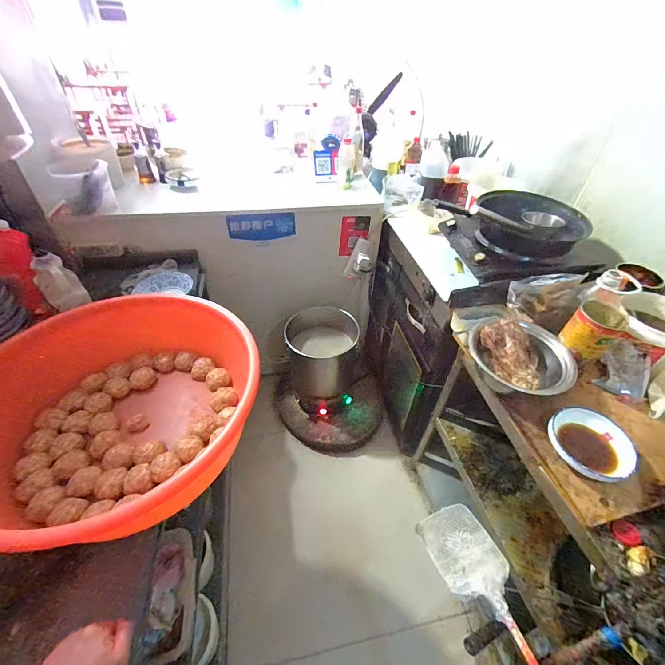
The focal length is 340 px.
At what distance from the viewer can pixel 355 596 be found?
1.285 m

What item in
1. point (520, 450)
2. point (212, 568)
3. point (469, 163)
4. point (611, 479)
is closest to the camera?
point (611, 479)

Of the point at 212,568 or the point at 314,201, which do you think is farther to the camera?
the point at 314,201

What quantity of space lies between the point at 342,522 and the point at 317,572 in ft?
0.671

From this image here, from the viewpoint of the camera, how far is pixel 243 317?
154.3 cm

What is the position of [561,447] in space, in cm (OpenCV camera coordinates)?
(49.0, 24.7, 71.9)

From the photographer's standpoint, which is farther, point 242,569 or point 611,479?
point 242,569

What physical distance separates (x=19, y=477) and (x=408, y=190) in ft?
5.027

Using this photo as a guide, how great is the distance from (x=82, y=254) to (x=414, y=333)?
3.916 ft

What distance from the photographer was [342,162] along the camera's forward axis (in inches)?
55.58

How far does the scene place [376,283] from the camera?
1.564 meters

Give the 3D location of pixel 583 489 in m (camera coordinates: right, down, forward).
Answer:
(0.518, 0.324, 0.694)

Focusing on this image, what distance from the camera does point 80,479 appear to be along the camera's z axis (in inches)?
28.24

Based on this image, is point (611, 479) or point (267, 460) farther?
point (267, 460)

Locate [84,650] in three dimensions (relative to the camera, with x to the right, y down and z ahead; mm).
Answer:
(-345, 442, 467)

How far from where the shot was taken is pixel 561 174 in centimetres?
124.9

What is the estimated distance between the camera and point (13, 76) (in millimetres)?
1257

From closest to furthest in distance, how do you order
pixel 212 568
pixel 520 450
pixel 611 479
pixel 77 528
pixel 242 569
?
pixel 77 528
pixel 611 479
pixel 520 450
pixel 212 568
pixel 242 569

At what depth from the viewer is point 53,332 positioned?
852 millimetres

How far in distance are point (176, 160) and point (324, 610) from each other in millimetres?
1988

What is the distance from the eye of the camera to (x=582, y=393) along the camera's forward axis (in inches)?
34.02

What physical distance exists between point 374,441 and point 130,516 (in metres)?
1.262

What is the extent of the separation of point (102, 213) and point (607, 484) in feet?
5.400
